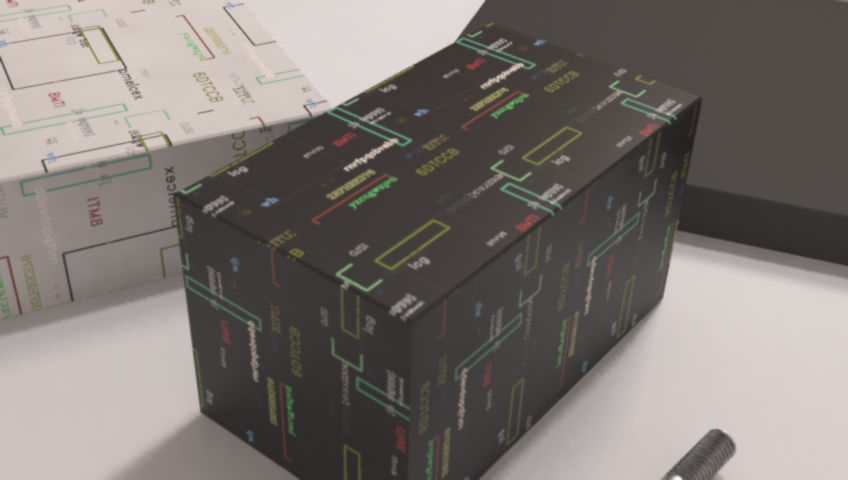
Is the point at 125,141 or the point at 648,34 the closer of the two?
the point at 125,141

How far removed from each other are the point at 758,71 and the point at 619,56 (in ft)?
0.20

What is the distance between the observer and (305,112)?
1.259 feet

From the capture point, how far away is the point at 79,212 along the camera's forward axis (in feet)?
1.19

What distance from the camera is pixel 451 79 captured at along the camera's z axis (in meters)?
0.35

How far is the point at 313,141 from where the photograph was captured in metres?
0.32

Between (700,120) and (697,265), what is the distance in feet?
0.24

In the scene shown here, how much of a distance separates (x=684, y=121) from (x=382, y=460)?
14.0cm

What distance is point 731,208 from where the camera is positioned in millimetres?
412

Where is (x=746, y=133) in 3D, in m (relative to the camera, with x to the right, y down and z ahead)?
(0.129, -0.043, 0.445)

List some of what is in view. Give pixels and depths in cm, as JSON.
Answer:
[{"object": "box", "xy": [433, 258], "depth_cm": 27.2}]

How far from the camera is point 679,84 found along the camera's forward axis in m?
0.48

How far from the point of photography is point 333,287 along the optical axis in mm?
265

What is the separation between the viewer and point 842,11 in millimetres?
544

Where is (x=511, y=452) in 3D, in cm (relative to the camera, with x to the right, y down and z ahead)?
(2.6, 6.3, 33.0)

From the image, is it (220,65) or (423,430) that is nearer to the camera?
(423,430)

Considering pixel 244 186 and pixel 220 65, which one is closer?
pixel 244 186

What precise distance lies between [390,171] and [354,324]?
0.05 metres
